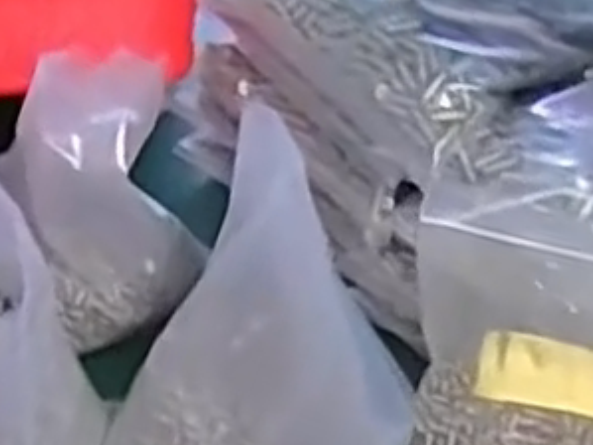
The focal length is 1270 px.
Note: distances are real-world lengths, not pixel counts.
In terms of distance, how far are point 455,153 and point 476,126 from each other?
2.2 centimetres

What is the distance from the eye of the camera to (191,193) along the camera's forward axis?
0.881 m

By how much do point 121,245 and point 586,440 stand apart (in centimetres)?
27.3

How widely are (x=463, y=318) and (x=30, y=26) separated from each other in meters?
0.309

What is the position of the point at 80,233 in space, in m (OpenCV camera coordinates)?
(-0.118, 0.006, 0.700)

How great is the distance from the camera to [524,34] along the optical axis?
0.697m

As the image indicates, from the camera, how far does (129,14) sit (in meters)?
0.754

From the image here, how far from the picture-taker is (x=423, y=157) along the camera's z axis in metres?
0.673

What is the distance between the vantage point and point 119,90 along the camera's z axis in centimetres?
66.9

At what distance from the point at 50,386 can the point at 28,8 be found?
0.247 m

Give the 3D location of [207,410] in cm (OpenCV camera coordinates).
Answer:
(-4.5, 9.5, 64.1)

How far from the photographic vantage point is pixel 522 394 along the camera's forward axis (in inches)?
24.41

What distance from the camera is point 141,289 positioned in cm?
71.7

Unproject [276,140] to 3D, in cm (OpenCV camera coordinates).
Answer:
(-0.9, -3.8, 59.9)

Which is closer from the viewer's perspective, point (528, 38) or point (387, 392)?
point (387, 392)

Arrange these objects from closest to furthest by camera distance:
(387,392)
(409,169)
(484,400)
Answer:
(387,392) < (484,400) < (409,169)

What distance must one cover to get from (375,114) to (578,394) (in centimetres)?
18.4

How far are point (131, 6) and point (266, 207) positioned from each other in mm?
202

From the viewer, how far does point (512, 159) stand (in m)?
0.673

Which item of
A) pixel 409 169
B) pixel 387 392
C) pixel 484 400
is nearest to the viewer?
pixel 387 392

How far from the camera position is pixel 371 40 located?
68.9 cm

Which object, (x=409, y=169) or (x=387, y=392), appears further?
(x=409, y=169)

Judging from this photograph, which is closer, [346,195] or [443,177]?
[443,177]
